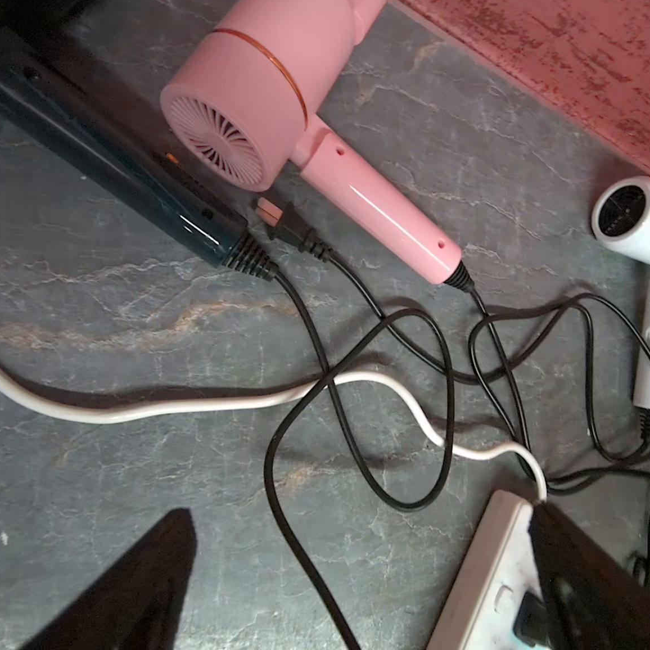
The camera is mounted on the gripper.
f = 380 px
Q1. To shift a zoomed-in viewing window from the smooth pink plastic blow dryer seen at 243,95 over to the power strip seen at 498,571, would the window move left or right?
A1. right

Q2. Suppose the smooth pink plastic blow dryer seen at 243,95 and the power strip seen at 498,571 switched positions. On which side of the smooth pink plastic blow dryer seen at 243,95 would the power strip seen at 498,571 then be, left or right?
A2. left

